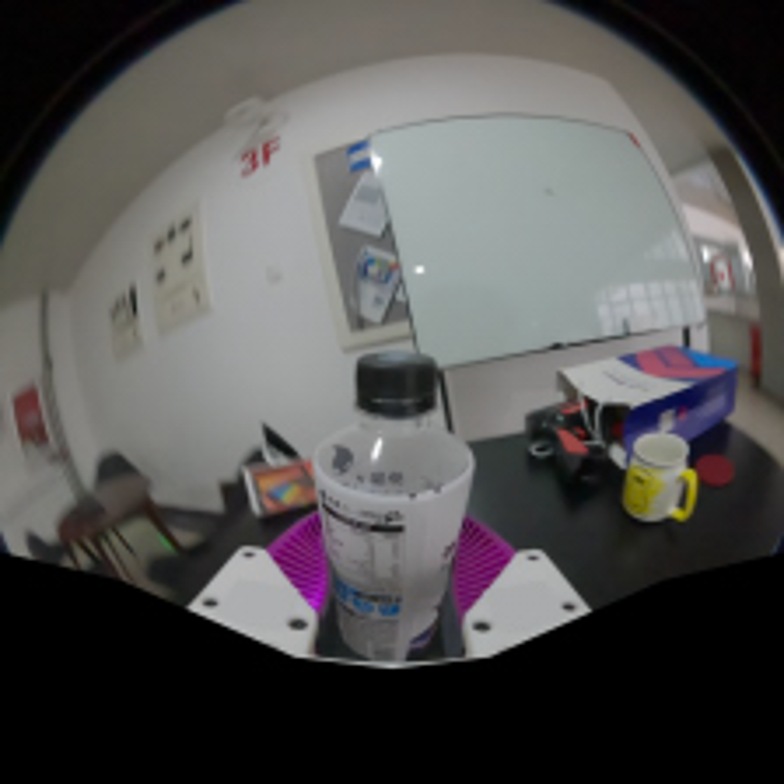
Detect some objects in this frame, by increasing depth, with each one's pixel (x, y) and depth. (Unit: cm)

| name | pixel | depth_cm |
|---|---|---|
| black and red object | [558, 432] | 45.2 |
| tablet | [271, 488] | 56.5 |
| whiteboard | [512, 232] | 78.8 |
| bulletin board | [330, 176] | 115.6 |

